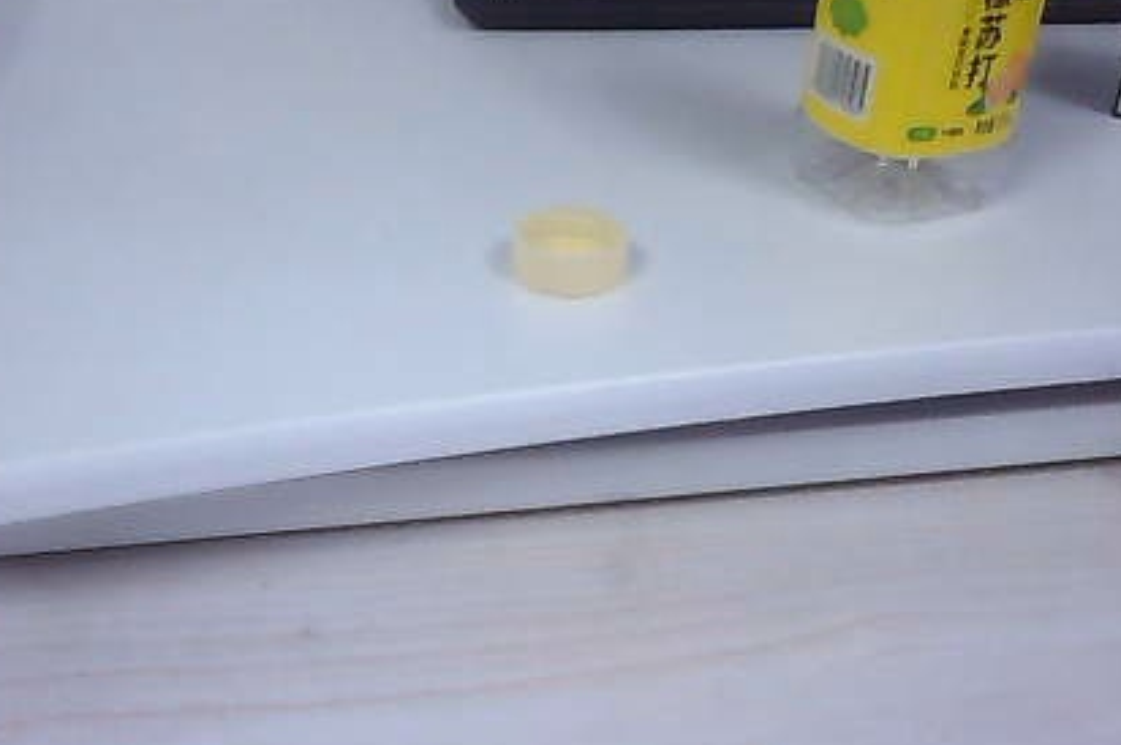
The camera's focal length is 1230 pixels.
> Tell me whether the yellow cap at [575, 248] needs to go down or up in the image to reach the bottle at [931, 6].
Up
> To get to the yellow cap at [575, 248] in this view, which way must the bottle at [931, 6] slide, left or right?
Left
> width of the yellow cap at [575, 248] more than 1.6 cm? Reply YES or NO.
YES
